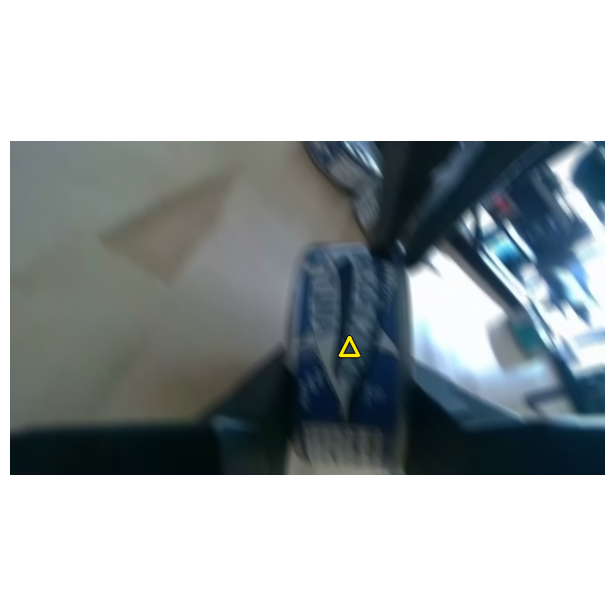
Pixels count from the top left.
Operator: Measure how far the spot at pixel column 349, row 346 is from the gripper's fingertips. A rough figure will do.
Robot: approx. 1 inch
